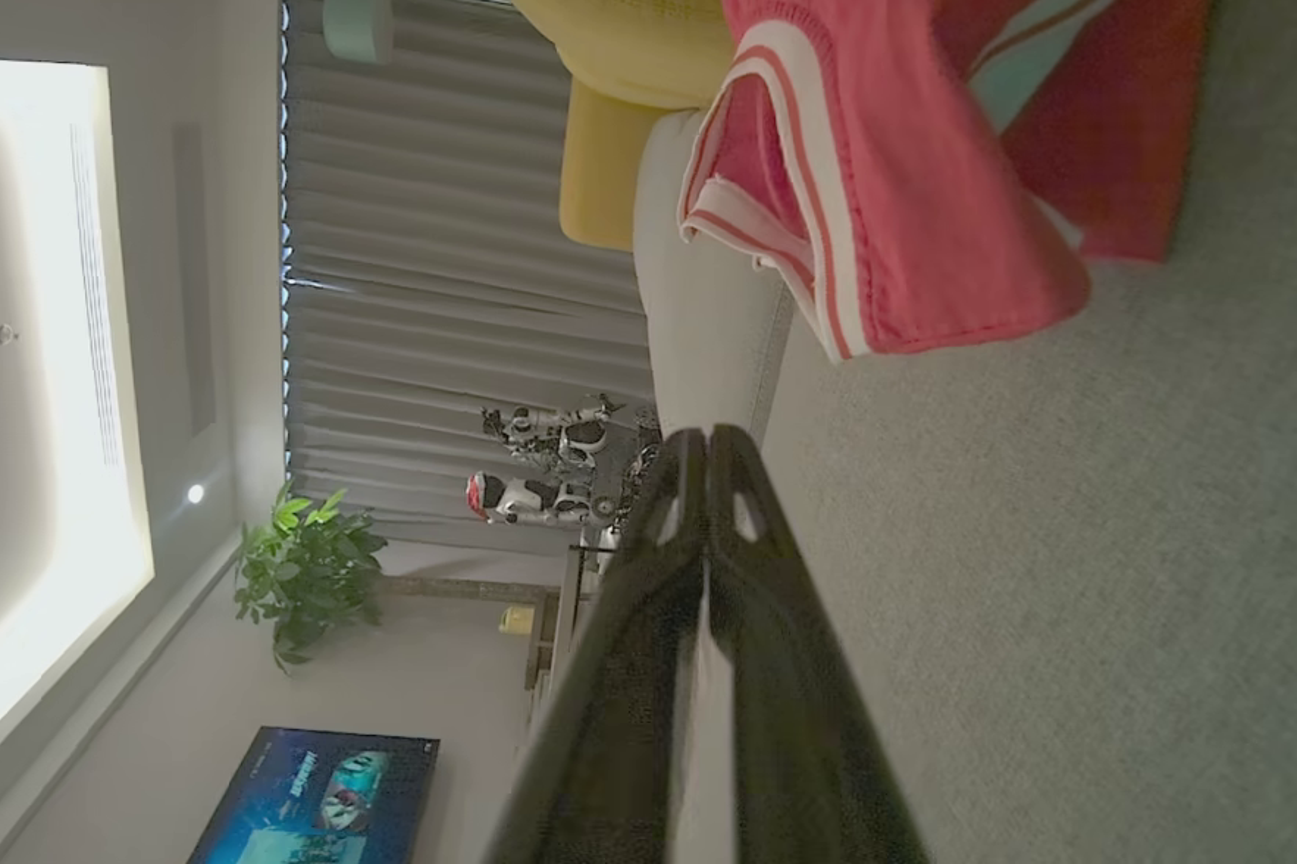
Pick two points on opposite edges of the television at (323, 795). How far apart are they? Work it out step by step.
Physical span ≈ 72.6 cm
Endpoints: (224, 795), (426, 795)
Span in pixels = 426 - 224 = 202 px
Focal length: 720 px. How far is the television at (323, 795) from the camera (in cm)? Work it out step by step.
Distance from the camera = focal length * physical span / span in pixels = 720 * 72.6 / 202 = 258.8 cm
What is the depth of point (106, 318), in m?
2.65
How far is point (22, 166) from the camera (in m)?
2.25
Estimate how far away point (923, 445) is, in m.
0.25
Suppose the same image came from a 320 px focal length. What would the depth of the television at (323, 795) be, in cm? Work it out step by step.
Distance from the camera = focal length * physical span / span in pixels = 320 * 72.6 / 202 = 115.0 cm
